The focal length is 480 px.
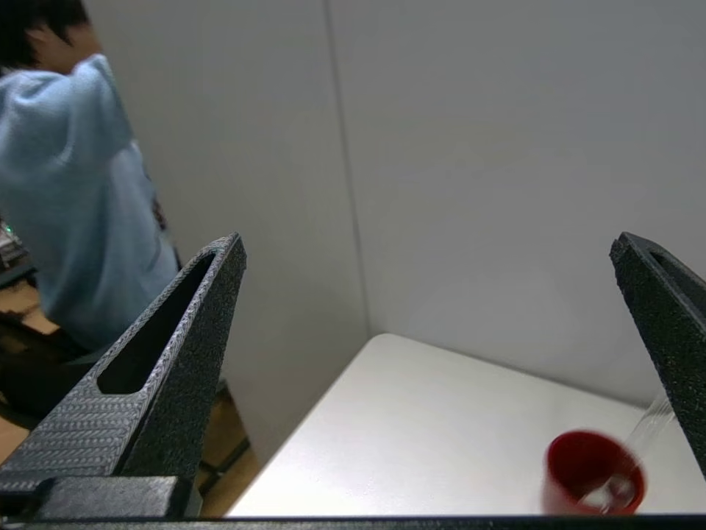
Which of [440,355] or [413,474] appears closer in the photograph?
[413,474]

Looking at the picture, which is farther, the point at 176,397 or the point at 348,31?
the point at 348,31

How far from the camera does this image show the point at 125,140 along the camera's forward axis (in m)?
0.889

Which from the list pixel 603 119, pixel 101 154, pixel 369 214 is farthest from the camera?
pixel 101 154

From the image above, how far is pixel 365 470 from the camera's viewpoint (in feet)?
1.750

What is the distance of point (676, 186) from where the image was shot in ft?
1.354

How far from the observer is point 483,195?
52.6 centimetres

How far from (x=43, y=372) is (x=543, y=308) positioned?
3.236 feet

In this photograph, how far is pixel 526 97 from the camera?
1.467 feet

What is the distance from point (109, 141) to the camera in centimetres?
88.0

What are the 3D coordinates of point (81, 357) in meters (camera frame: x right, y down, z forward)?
(-0.536, 0.183, 0.988)

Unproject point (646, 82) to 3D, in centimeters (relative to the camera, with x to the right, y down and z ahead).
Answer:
(25.4, -15.8, 38.6)

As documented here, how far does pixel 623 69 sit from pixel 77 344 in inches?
42.61

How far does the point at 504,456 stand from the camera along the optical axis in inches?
20.49

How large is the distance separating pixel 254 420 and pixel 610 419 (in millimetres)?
841

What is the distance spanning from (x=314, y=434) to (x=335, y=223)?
279 mm

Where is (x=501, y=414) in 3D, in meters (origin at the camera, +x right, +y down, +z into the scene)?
(0.184, 0.183, 0.570)

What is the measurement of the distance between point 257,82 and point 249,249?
288 mm

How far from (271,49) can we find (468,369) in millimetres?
482

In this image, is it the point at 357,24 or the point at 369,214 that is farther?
the point at 369,214

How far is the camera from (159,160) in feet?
2.697

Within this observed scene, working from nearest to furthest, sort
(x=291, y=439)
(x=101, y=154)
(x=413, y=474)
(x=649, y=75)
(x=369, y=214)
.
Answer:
1. (x=649, y=75)
2. (x=413, y=474)
3. (x=291, y=439)
4. (x=369, y=214)
5. (x=101, y=154)

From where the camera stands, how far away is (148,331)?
9.2 cm
